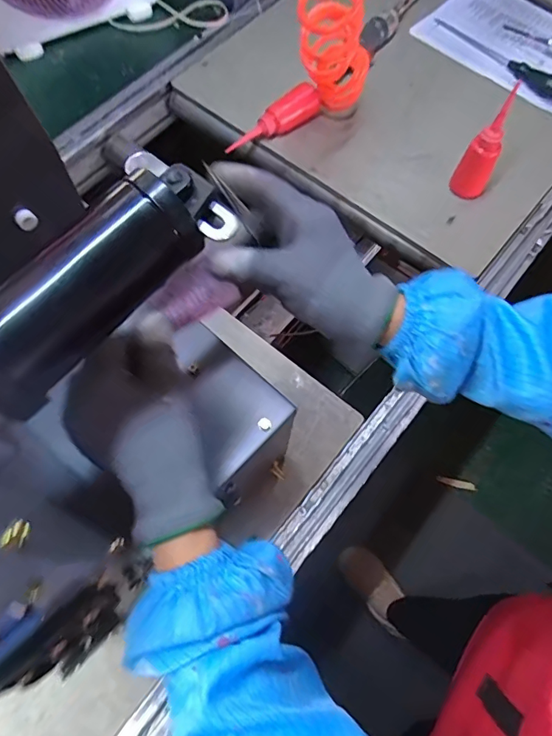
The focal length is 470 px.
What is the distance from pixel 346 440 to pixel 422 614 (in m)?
0.71

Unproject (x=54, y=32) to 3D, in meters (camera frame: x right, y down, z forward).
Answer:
(-0.392, -0.592, 0.826)

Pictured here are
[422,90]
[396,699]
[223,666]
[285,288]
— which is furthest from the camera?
[396,699]

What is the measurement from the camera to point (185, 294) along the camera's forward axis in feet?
1.11

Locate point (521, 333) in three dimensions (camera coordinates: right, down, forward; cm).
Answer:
(16.8, -2.4, 32.8)

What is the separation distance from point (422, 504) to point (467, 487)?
0.13 meters

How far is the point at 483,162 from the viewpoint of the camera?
65.3 cm

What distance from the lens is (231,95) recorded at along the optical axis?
82.2cm

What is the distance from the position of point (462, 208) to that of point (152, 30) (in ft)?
2.17

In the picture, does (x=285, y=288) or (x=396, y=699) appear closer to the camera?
(x=285, y=288)

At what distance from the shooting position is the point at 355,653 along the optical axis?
3.579ft

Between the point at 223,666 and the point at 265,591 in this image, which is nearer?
the point at 223,666

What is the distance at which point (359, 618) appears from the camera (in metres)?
1.14

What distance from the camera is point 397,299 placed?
12.96 inches

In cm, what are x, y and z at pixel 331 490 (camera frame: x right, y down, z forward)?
(6.4, 14.3, 55.7)

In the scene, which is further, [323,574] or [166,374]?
[323,574]

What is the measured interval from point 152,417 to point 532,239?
65.7cm

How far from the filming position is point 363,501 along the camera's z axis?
126.7 cm

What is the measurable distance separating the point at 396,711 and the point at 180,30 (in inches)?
57.78

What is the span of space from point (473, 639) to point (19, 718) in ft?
2.07

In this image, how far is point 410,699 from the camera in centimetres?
106.7

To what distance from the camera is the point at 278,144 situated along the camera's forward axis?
747 mm

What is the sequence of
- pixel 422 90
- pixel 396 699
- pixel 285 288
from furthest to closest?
pixel 396 699, pixel 422 90, pixel 285 288
